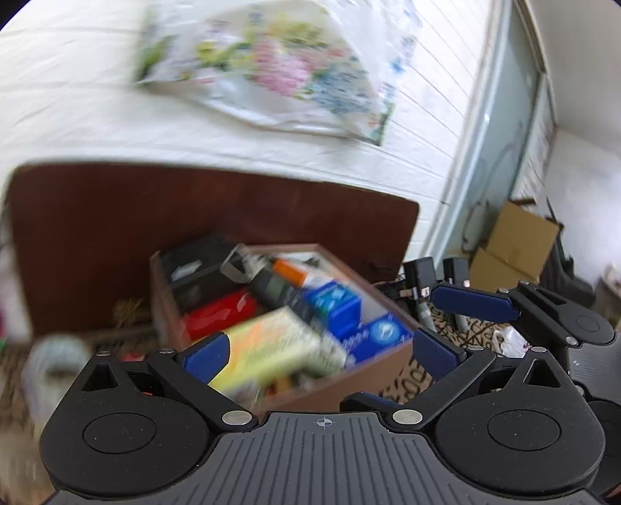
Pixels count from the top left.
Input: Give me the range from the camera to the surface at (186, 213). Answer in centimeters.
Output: around 36.7 centimeters
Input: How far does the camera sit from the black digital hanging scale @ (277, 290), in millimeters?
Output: around 332 millimeters
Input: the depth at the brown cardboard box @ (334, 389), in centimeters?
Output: around 27.3 centimeters
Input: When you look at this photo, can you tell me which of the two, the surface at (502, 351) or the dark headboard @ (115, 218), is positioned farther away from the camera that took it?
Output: the surface at (502, 351)
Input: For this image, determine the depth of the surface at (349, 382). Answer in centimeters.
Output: around 28.8 centimeters
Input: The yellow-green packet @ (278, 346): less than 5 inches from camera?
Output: nope
